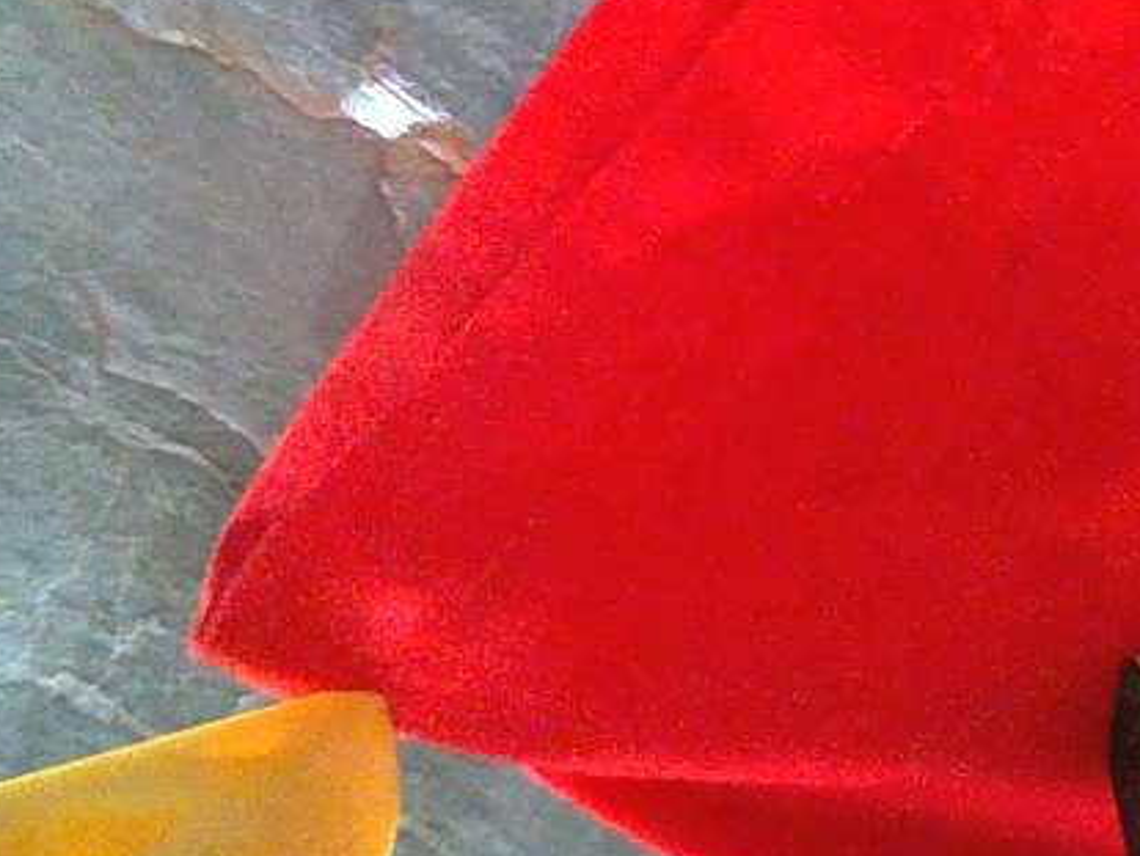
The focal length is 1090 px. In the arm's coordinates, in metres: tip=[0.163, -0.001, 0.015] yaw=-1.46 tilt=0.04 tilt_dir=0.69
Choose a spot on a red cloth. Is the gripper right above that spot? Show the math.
Red cloth: pixel (1053, 246)
Spot straight below the gripper: (749, 702)
Gap right in the image ≈ 0.024 m
Gap up in the image ≈ 0.041 m
Image right, in the arm's axes = (cos(yaw), sin(yaw)) = (cos(-1.46), sin(-1.46)) = (0.111, -0.994)
Image up, in the arm's axes = (-sin(yaw), cos(yaw)) = (0.994, 0.111)
Move = gap right · image right + gap up · image up = 0.024 · (0.111, -0.994) + 0.041 · (0.994, 0.111) = (0.043, -0.019) m
Target = tip + move = (0.163, -0.001) + (0.043, -0.019) = (0.206, -0.020) m
Distance to move = √(0.043² + (-0.019)²) = 0.047 m
Lined up (within 0.02 m)? 0.047 ≥ 0.02, so no
